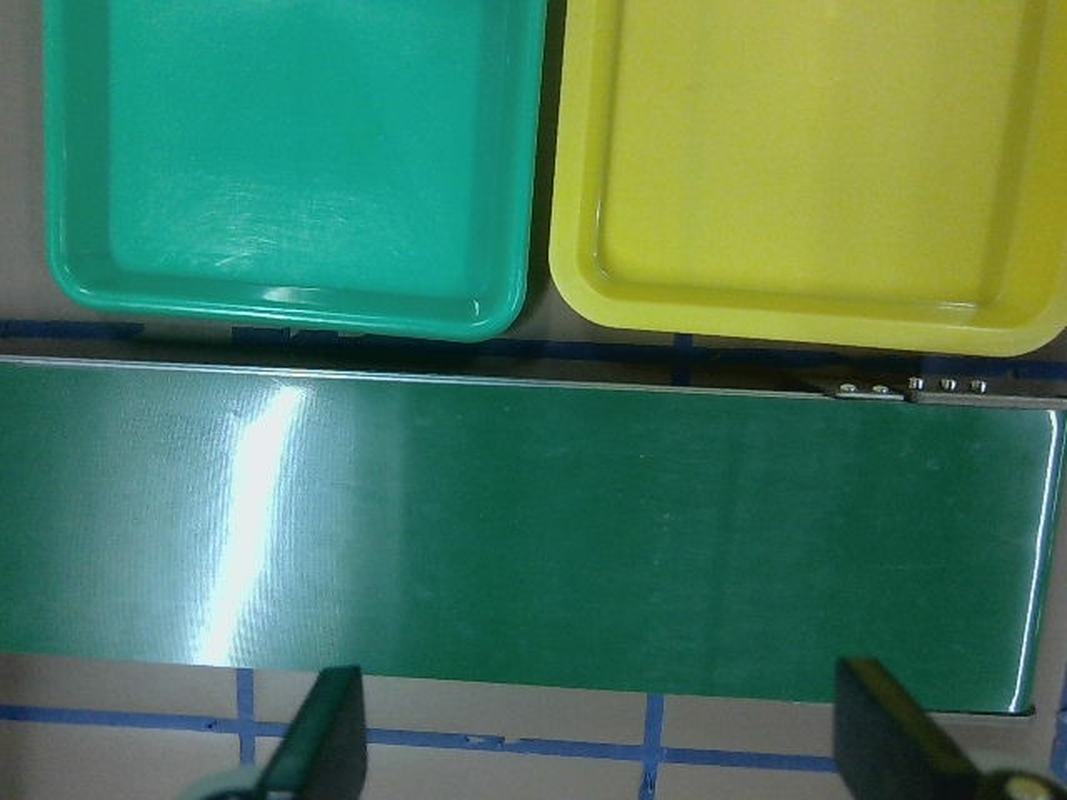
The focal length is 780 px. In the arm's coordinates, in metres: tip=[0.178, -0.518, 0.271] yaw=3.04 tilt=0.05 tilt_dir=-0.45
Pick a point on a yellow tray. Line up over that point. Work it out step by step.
Yellow tray: pixel (809, 170)
Going straight down, the gripper lands at: (584, 480)
Offset right in the image: about 0.119 m
Offset up in the image: about 0.150 m
Image right, in the arm's axes = (cos(yaw), sin(yaw)) = (cos(3.04), sin(3.04)) = (-0.995, 0.101)
Image up, in the arm's axes = (-sin(yaw), cos(yaw)) = (-0.101, -0.995)
Move = offset right * image right + offset up * image up = 0.119 * (-0.995, 0.101) + 0.150 * (-0.101, -0.995) = (-0.134, -0.137) m
New position = tip + move = (0.178, -0.518) + (-0.134, -0.137) = (0.044, -0.655) m
Distance to move = sqrt((-0.134)^2 + (-0.137)^2) = 0.192 m
Already lined up (within 0.02 m)? 0.192 >= 0.02, so no
